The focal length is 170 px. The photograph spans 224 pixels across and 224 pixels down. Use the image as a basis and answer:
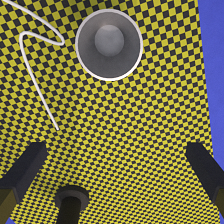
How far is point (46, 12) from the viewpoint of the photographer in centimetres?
28.5

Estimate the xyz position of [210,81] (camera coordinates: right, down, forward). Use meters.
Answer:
(0.664, -0.203, 1.140)

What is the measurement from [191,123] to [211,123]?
1074 millimetres

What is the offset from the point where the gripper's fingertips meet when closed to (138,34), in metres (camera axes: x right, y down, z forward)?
(0.029, -0.111, 0.113)

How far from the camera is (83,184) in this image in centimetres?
45.9

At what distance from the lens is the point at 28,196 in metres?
0.474

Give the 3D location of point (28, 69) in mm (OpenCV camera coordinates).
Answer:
(-150, -76, 320)

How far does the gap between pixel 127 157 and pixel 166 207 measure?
0.763 ft

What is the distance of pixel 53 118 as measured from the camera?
366 mm

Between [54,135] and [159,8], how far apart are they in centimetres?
32.0

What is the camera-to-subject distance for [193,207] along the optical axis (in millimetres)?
512

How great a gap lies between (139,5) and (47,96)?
234mm

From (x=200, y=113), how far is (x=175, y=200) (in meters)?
0.285

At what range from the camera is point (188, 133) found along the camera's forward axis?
393 mm

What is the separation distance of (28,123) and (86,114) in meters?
0.125

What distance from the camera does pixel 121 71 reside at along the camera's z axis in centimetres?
23.7

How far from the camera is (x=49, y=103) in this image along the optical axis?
0.355m

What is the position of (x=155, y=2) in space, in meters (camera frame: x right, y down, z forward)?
(0.070, -0.178, 0.278)

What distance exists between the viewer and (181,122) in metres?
0.379
